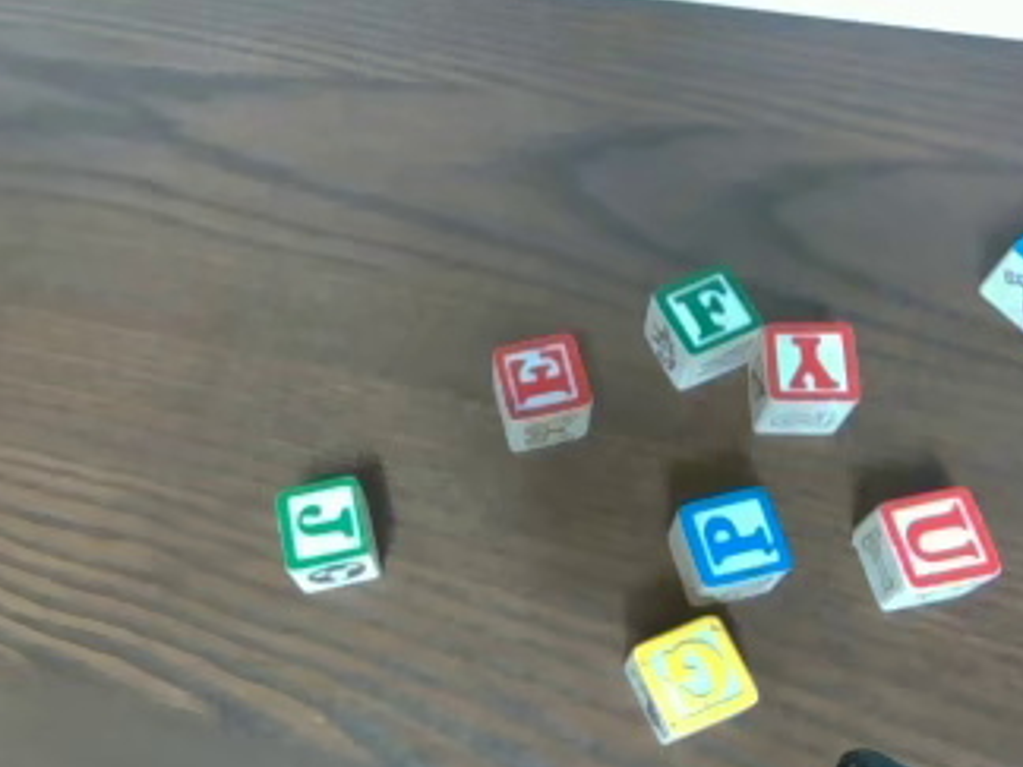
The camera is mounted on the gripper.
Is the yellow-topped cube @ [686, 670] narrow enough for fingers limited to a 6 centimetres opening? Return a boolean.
true
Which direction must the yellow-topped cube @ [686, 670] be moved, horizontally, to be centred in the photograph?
left
